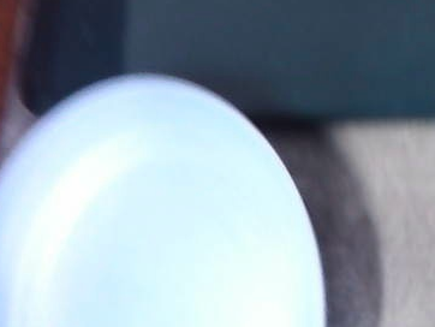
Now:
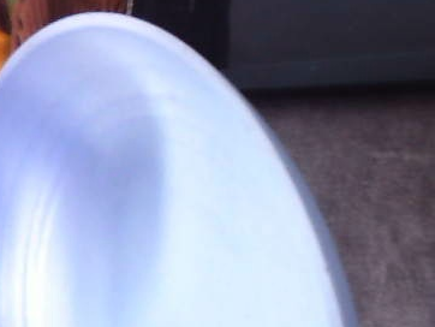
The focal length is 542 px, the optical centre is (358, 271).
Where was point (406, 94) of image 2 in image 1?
[285, 126]
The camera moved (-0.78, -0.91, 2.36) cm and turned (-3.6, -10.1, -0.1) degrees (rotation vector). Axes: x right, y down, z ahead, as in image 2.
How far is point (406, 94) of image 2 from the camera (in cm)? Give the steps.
In image 1: (285, 126)
Lens distortion: small
Corrected for the turn = (285, 126) rotated by (3.6, 10.1, 0.1) degrees = (381, 90)
Parallax in x = 381 - 406 = -25 px
Pixels from centre = 381 - 358 = 23 px
Depth = (focal length * move right - pixels from centre * move ahead) / parallax = (542 * (-0.78) - 23 * 2.36) / (-25) = (-422.76 - 54.28) / (-25) = -477.04 / (-25) = 19.1 cm
